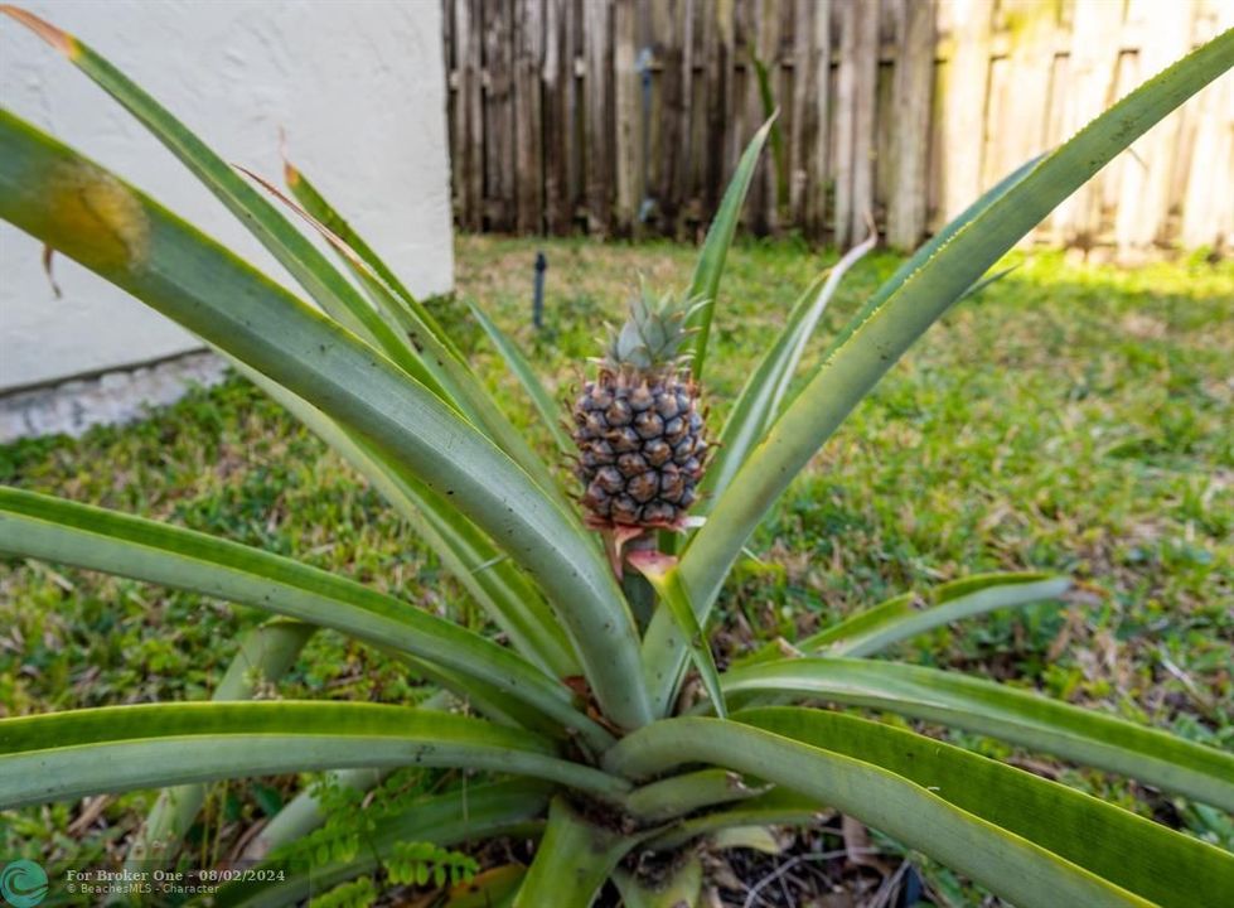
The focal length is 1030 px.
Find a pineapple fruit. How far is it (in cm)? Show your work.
Pixel: (640, 424)
Opposite edges: (630, 527), (645, 290)
Apparent size = √((645 − 630)² + (527 − 290)²) = 237 px
Physical size ≈ 16.0 cm
Distance = focal length × physical size / apparent size = 1030 × 16.0 / 237 = 69.5 cm
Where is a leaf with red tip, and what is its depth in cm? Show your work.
Pixel: (681, 616)
Opposite edges: (648, 550), (727, 714)
Apparent size = √((727 − 648)² + (714 − 550)²) = 182 px
Physical size ≈ 10.3 cm
Distance = focal length × physical size / apparent size = 1030 × 10.3 / 182 = 58.3 cm
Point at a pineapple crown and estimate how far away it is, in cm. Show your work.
Pixel: (652, 332)
Opposite edges: (613, 368), (701, 296)
Apparent size = √((701 − 613)² + (368 − 296)²) = 114 px
Physical size ≈ 8.0 cm
Distance = focal length × physical size / apparent size = 1030 × 8.0 / 114 = 72.3 cm
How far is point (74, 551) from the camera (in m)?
0.510
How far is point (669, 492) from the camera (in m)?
0.689
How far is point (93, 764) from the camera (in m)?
0.476
